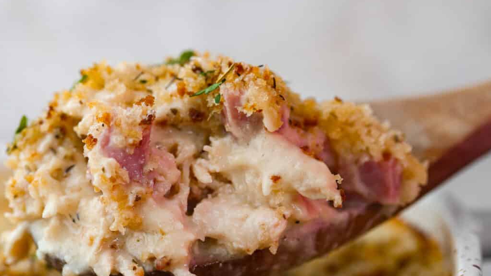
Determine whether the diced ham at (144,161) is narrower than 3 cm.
Yes.

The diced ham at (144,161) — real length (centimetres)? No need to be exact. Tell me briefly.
Around 2 cm long.

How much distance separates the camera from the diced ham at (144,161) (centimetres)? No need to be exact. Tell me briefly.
About 30 cm from the camera.

